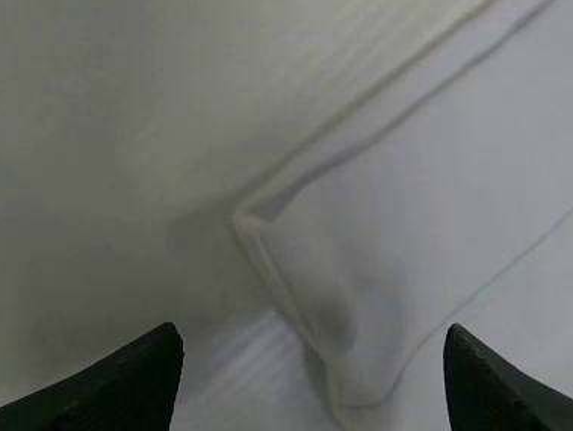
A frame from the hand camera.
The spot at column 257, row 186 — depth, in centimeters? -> 16.1 centimeters
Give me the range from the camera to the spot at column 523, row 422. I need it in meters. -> 0.081 meters
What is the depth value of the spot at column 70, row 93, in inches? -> 5.5 inches
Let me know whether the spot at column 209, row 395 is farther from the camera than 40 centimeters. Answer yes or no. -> No
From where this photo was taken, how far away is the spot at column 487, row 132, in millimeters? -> 184 millimeters
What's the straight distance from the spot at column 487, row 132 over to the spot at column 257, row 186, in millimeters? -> 76 millimeters
